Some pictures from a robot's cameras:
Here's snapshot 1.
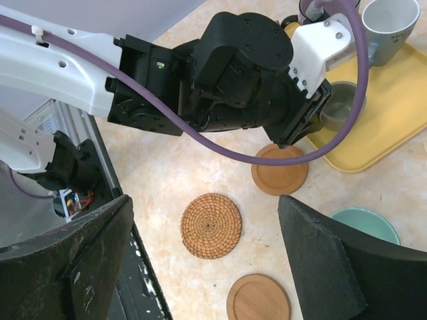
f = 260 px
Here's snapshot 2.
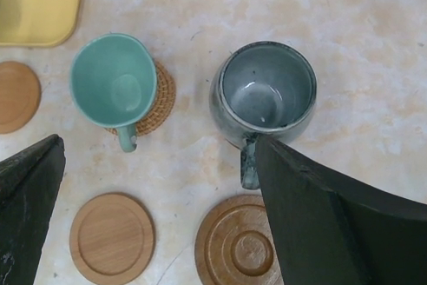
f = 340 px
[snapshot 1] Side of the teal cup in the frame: right.
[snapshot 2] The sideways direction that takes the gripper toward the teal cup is left.
